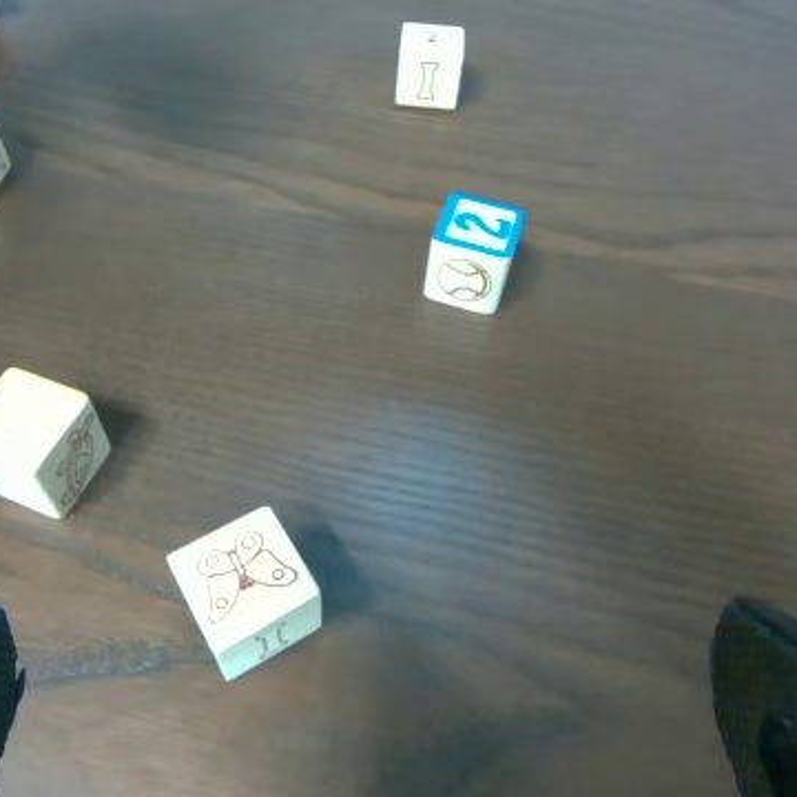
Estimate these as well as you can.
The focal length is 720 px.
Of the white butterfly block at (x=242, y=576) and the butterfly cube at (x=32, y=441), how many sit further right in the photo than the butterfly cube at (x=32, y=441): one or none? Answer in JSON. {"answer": "one"}
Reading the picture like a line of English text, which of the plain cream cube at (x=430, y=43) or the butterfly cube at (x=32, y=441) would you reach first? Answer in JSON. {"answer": "the butterfly cube"}
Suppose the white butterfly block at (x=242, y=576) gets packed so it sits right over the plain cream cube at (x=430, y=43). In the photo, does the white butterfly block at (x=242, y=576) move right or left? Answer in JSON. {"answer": "right"}
